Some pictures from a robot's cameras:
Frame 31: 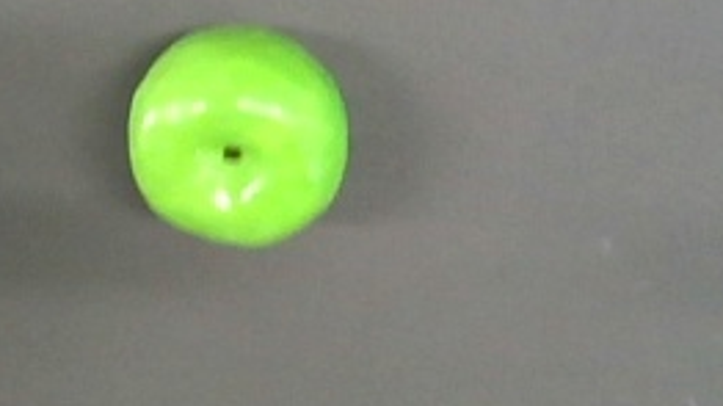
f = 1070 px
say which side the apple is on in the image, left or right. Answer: Left.
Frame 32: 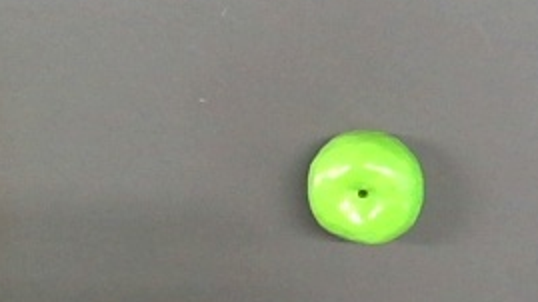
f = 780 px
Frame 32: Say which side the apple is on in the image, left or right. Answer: Right.
